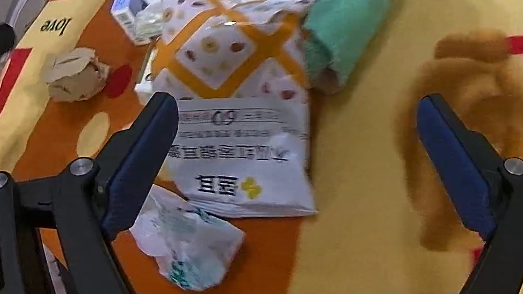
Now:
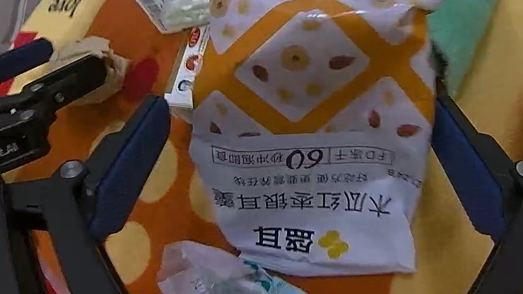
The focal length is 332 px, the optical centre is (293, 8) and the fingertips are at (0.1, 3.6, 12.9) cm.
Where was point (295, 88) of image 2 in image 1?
[212, 66]
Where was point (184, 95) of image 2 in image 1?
[149, 83]
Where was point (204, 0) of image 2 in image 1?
[164, 15]
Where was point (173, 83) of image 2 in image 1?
[141, 77]
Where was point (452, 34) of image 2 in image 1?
[337, 34]
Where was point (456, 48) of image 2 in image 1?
[340, 44]
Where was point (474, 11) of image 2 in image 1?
[362, 16]
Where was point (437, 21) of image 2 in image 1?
[322, 24]
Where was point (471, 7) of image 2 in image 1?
[358, 13]
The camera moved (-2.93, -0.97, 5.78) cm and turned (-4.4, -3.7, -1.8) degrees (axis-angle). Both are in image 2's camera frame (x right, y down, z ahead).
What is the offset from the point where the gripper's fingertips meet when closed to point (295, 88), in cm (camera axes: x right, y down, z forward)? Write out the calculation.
Match in image 1: (212, 66)
Lens distortion: small
With the camera's turn undone = (212, 66) rotated by (4.4, 3.7, 1.8) degrees = (234, 37)
Disparity in x = 234 − 295 = -61 px
Pixels from centre = 234 − 293 = -59 px
Depth = (focal length × move right − pixels from centre × move ahead) ÷ disparity = (332 × (-2.93) − (-59) × 5.78) ÷ (-61) = (-972.76 − (-341.02)) ÷ (-61) = -631.74 ÷ (-61) = 10.4 cm
Right of the camera = (x − centre x) × depth ÷ focal length = (295 − 293) × 10.4 ÷ 332 = 0.1 cm
Down from the camera = (y − centre y) × depth ÷ focal length = (88 − 8) × 10.4 ÷ 332 = 2.5 cm
From the fingertips = (right, down, depth) − fingertips = (0.1, 2.5, 10.4) − (0.1, 3.6, 12.9) = (0.0, -1.1, -2.5) cm
Between the fingers? maybe
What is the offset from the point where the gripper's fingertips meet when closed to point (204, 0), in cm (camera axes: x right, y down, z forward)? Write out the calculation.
Match in image 1: (164, 15)
Lens distortion: too large to triangulate
Depth ≈ 15.6 cm
Right of the camera = (x − centre x) × depth ÷ focal length = (204 − 293) × 15.6 ÷ 332 = -4.2 cm
Down from the camera = (y − centre y) × depth ÷ focal length = (0 − 8) × 15.6 ÷ 332 = -0.4 cm
From the fingertips = (right, down, depth) − fingertips = (-4.2, -0.4, 15.6) − (0.1, 3.6, 12.9) = (-4.3, -4.0, 2.7) cm
Between the fingers? no
